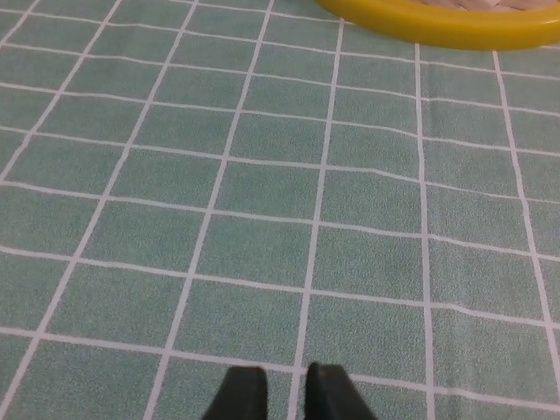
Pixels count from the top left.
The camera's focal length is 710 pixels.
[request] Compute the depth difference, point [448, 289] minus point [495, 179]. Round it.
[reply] -6 centimeters
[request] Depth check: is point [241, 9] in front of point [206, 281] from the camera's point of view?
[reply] no
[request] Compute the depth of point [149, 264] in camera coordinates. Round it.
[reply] 29 centimeters
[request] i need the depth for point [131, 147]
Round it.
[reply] 35 centimeters
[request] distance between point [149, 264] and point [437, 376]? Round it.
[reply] 12 centimeters
